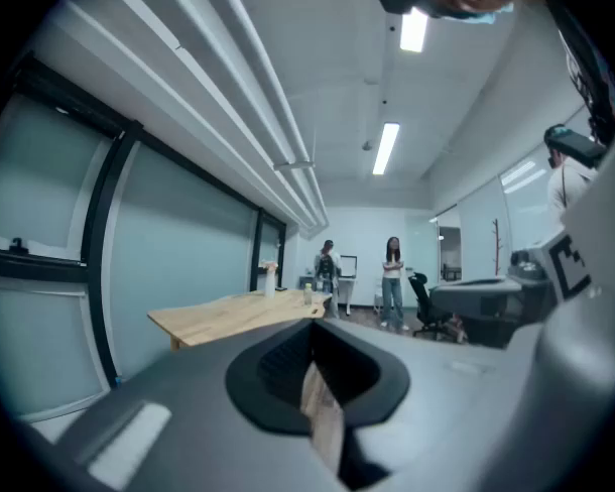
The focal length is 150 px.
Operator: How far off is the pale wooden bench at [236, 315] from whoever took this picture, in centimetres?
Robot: 80.8cm.
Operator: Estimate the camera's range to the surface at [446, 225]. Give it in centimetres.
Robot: 305.4cm.
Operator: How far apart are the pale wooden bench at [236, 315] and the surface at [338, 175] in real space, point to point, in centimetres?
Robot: 396.3cm.
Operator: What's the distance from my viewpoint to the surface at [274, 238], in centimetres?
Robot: 279.4cm.
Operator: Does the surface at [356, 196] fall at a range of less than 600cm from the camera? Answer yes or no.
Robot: Yes.
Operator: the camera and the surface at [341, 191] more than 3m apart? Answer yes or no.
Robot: Yes.
